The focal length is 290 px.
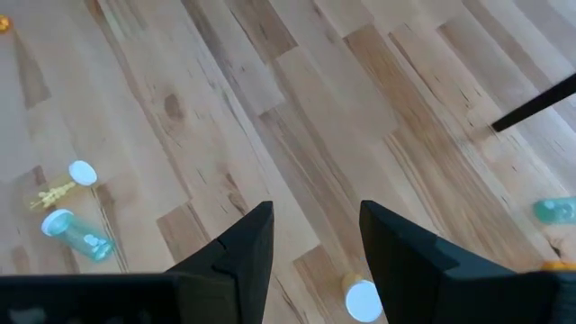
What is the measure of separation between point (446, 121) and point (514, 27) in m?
0.134

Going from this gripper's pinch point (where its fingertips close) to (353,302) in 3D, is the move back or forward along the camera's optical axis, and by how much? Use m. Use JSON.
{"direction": "forward", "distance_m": 0.098}

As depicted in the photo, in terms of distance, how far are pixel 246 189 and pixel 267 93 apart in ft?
0.345

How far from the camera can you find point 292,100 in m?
0.309

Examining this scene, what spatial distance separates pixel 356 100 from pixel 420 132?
0.236 ft

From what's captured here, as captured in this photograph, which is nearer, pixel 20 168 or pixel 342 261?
pixel 342 261

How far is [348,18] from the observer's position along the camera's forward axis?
32.5 centimetres

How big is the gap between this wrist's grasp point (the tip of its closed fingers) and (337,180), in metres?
0.182

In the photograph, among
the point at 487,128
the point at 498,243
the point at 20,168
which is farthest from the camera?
the point at 20,168

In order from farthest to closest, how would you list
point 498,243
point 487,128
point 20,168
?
1. point 20,168
2. point 487,128
3. point 498,243

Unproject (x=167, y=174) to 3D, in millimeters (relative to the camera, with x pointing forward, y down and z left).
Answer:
(301, 12, 130)

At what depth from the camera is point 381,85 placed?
0.306 meters

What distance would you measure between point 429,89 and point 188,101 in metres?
0.256

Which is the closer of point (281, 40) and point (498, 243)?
point (498, 243)

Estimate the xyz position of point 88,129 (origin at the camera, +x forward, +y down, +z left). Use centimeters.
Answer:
(31.7, -3.6, 22.6)

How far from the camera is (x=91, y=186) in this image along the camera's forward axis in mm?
303

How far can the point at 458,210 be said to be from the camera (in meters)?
0.275

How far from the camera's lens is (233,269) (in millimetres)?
60

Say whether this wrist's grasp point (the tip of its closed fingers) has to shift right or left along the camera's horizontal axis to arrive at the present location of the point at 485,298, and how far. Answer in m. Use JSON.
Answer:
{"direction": "right", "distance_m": 0.021}

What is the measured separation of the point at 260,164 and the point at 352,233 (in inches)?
4.43

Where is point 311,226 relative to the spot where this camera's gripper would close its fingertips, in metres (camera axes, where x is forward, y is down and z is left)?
(0.171, 0.043, -0.007)

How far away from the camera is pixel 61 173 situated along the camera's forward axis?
309mm

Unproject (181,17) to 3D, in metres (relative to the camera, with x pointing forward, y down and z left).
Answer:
(0.340, -0.170, 0.132)

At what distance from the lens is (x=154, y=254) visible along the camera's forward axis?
28.4 centimetres

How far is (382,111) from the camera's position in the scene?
300mm

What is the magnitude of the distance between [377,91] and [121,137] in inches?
10.96

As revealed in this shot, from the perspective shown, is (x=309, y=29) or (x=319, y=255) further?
(x=309, y=29)
